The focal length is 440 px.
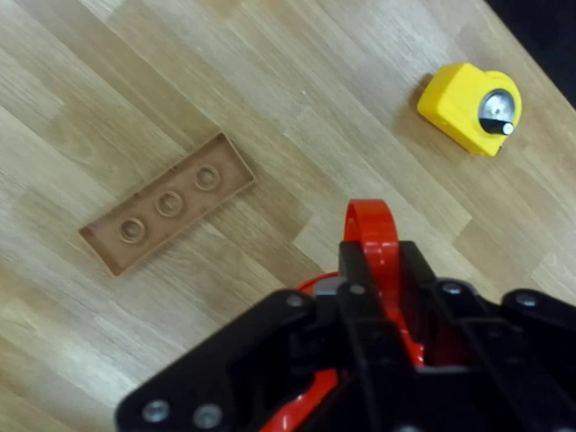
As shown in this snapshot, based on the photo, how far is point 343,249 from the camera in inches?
6.40

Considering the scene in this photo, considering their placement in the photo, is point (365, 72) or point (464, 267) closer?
point (365, 72)

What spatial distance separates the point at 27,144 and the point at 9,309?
0.112m

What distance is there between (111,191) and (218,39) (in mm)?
125

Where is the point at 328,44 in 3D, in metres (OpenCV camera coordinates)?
(0.029, -0.121, 0.310)

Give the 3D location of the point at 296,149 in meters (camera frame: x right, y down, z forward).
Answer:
(0.006, -0.048, 0.316)

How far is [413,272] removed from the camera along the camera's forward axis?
142 millimetres

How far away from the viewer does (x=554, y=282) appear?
36.4cm

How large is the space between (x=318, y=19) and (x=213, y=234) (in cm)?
16.8

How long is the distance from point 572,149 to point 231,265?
288 mm

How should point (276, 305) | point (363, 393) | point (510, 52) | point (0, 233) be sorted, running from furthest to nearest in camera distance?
point (510, 52), point (0, 233), point (276, 305), point (363, 393)

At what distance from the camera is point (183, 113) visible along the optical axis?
0.989 ft

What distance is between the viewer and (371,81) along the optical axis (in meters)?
0.318

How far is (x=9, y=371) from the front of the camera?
1.005 feet

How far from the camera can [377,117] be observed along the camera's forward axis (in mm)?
323

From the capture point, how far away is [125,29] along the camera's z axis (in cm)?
28.9

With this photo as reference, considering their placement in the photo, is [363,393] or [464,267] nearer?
[363,393]

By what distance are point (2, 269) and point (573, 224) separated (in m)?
0.432

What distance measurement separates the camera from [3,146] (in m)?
0.287

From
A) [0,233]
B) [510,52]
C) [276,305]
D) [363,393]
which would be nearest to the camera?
[363,393]

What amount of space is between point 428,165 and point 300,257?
12.0cm

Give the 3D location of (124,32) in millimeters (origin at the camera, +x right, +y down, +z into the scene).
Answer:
(-105, -119, 289)

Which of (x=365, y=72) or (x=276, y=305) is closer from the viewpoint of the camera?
(x=276, y=305)
